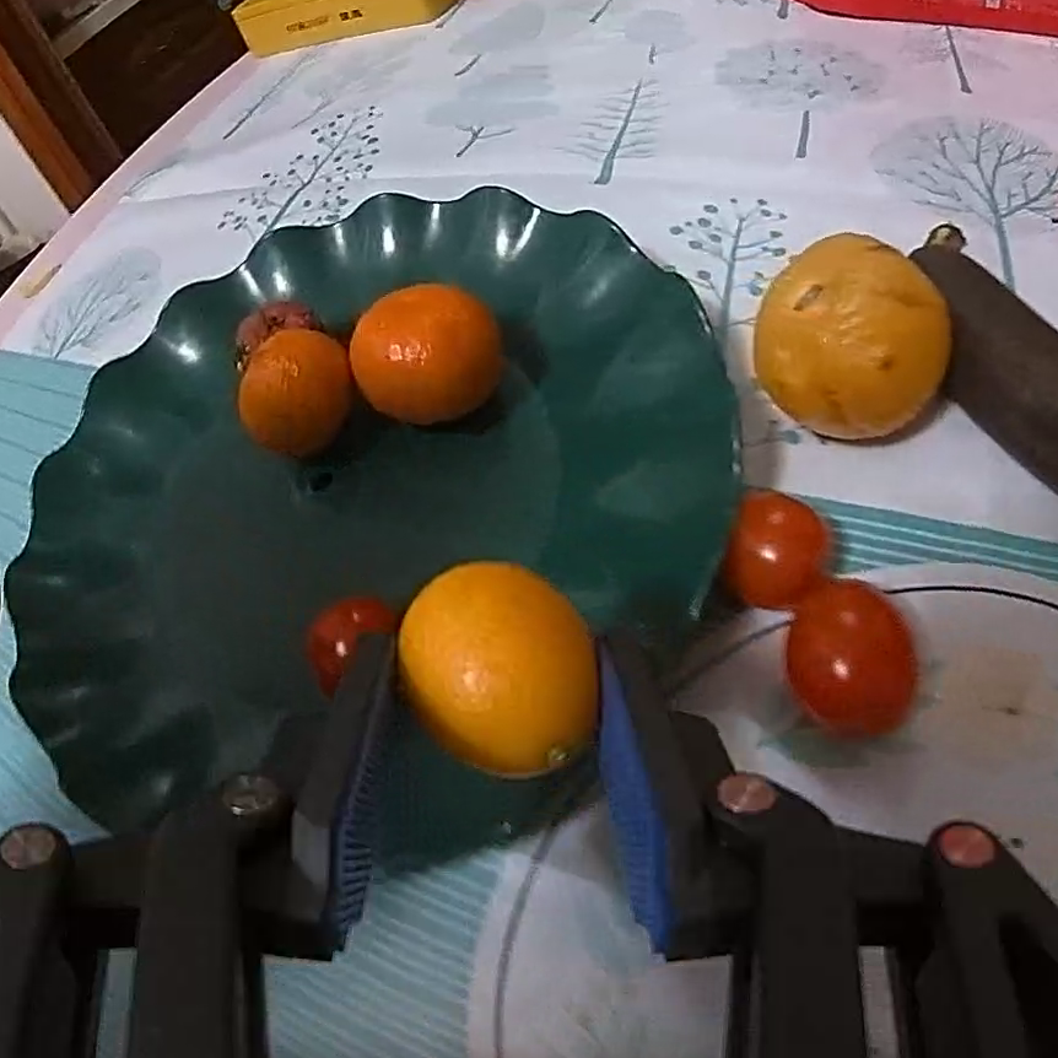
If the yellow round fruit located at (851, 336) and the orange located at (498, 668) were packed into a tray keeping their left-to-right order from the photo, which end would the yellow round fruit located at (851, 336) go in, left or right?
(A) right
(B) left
A
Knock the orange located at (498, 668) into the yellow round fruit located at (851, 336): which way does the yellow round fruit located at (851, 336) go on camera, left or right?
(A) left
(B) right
B
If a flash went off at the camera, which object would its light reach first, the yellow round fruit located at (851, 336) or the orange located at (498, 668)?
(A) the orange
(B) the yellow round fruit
A
